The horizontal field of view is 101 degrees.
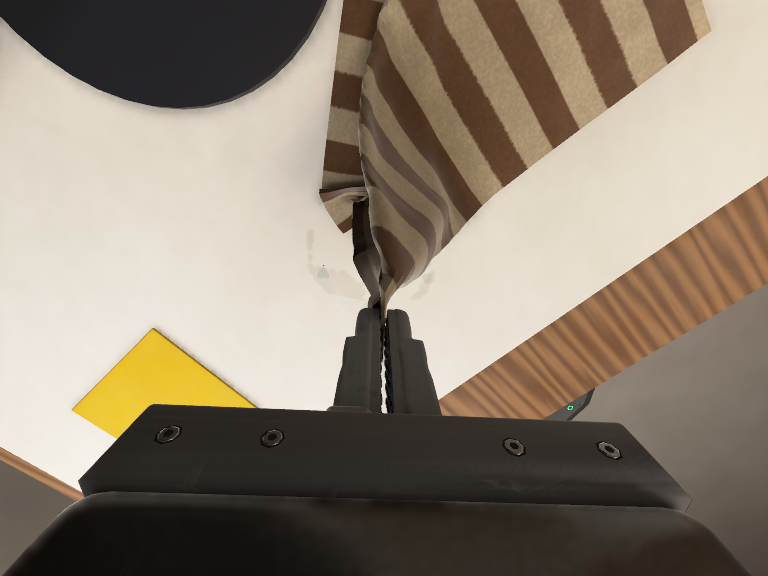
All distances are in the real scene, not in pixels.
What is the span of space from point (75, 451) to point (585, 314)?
62.1 centimetres

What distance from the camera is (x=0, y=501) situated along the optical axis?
0.92 m

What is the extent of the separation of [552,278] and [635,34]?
0.20m

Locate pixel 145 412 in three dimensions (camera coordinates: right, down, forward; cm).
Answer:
(-5.2, 2.7, 6.9)

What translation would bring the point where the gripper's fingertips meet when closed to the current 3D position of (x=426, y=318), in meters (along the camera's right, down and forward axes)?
(0.045, 0.012, 0.170)

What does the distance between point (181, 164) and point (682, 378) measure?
177.0cm

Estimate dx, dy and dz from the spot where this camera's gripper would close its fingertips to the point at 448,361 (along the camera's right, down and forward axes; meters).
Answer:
(0.072, 0.062, 0.189)

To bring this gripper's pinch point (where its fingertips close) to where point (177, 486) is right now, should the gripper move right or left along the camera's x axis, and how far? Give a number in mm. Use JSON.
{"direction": "left", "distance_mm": 35}

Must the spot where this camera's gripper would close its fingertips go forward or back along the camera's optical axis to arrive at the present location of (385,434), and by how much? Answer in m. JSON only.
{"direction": "back", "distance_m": 0.095}

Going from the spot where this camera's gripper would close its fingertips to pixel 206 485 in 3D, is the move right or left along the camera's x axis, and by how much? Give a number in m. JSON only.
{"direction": "left", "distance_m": 0.030}

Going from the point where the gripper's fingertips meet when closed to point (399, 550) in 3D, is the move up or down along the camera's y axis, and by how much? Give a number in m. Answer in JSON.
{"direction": "down", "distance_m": 0.019}

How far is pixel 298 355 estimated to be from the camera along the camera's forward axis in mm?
346

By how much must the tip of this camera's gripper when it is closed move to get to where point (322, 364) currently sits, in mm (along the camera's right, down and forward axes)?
(-67, 65, 188)

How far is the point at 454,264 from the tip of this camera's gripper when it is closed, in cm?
16.9

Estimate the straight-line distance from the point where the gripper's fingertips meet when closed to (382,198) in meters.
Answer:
0.07

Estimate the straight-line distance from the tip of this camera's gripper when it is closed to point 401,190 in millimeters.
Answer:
97

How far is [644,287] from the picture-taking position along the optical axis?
13.07 inches

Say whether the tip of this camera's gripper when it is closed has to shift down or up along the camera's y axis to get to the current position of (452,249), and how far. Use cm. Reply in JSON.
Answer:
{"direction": "up", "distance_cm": 5.6}

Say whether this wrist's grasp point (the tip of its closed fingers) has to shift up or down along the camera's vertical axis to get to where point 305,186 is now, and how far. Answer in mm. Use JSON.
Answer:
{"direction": "up", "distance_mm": 109}

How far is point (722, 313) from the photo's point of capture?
3.868 feet
